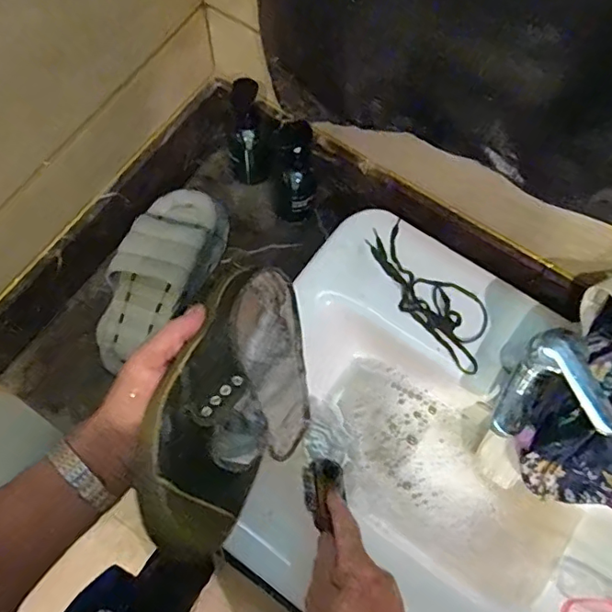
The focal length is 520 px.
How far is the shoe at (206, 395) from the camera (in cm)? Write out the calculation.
Opposite edges: (294, 287), (153, 543)
Physical span across the line of sight ~ 24.9 cm
Apparent span = sqrt((294 - 153)**2 + (543 - 287)**2) = 292 px
Depth = focal length * physical span / apparent span = 520 * 24.9 / 292 = 44.3 cm
